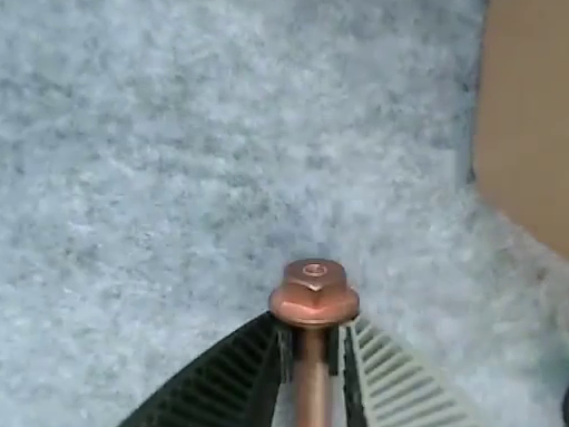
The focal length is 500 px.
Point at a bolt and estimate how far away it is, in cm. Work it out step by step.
Pixel: (312, 299)
Edges: (314, 259), (314, 327)
Apparent size = 327 - 259 = 68 px
True size ≈ 1.6 cm
Distance = focal length * true size / apparent size = 500 * 1.6 / 68 = 11.8 cm
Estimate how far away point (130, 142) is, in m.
0.115
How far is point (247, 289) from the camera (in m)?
0.125
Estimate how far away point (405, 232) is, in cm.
12.0
